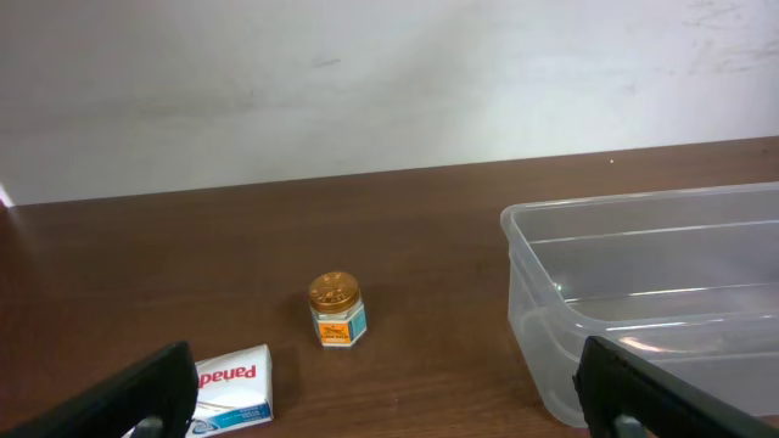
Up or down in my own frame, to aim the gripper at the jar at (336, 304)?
Down
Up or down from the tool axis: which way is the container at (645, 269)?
Down
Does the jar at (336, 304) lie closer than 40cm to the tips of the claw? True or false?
True
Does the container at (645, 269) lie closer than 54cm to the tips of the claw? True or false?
True
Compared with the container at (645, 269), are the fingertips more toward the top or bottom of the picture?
Bottom
